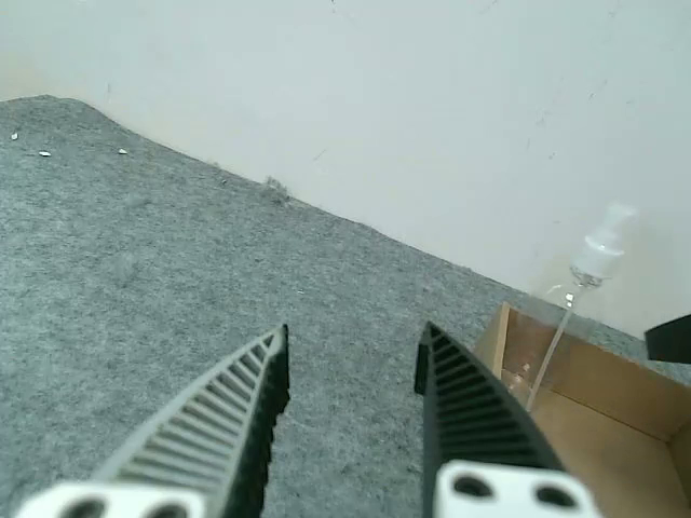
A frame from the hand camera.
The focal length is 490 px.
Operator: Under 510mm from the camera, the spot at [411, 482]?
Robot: yes
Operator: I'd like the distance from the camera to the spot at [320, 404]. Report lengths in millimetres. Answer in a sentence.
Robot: From the viewpoint of this photo, the spot at [320, 404] is 298mm away.
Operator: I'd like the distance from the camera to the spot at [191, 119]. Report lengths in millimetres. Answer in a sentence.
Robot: The spot at [191, 119] has a depth from the camera of 531mm.
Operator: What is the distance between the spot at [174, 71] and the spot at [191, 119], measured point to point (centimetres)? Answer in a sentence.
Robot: Measured in 3D, the distance from the spot at [174, 71] to the spot at [191, 119] is 4.9cm.
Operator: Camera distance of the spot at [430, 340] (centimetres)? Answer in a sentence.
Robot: In camera coordinates, the spot at [430, 340] has a depth of 12.6cm.
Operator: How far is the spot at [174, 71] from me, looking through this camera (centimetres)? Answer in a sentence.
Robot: The spot at [174, 71] appears at a camera distance of 51.3cm.
